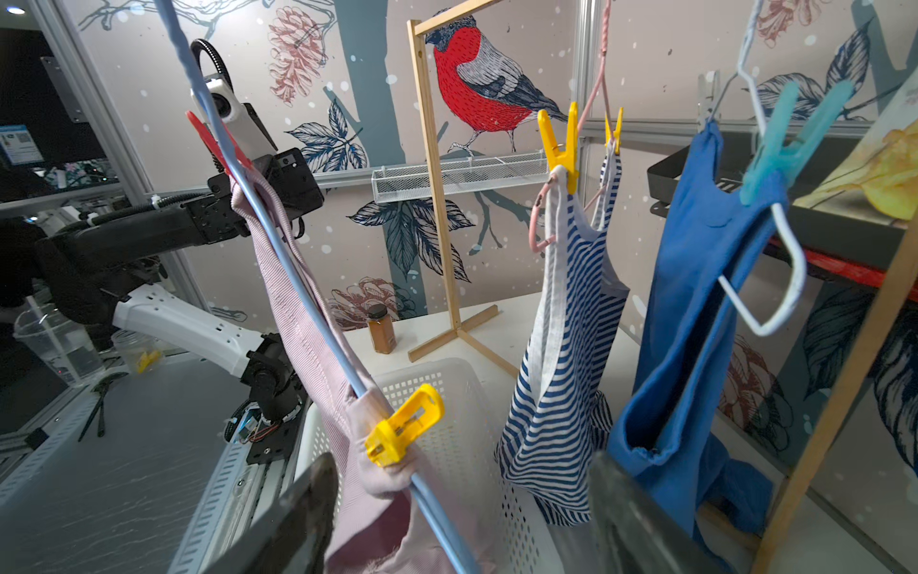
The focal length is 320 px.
Fingertips: closer than 400 mm to the teal clothespin near (785, 158)? -> yes
